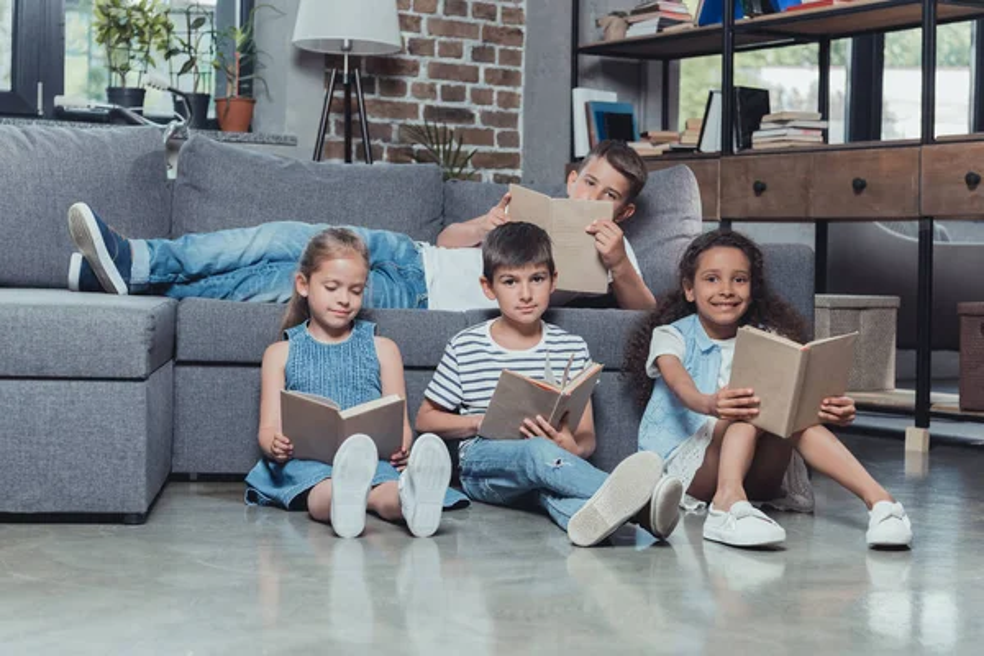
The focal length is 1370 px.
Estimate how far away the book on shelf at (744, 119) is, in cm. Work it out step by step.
Edges: (703, 112), (769, 112)
True span ~ 23.1 cm
Span in pixels = 769 - 703 = 66 px
Distance = focal length * true span / span in pixels = 1370 * 23.1 / 66 = 479.5 cm
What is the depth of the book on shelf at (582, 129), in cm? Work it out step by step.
Edges: (580, 86), (580, 157)
True span ~ 28.0 cm
Span in pixels = 157 - 86 = 71 px
Distance = focal length * true span / span in pixels = 1370 * 28.0 / 71 = 540.3 cm
